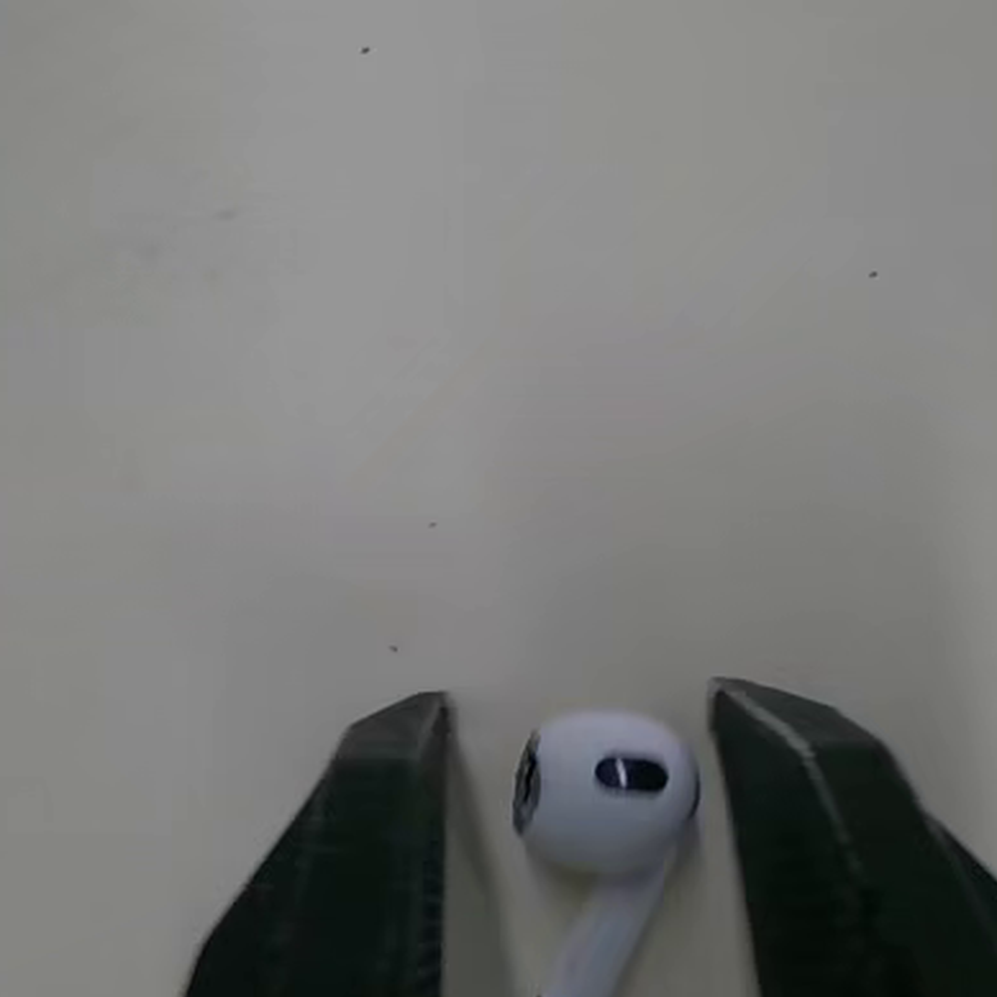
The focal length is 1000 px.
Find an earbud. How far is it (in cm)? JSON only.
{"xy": [606, 800], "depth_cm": 9.5}
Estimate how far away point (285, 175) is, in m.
0.11
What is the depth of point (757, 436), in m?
0.11
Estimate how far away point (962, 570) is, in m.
0.11
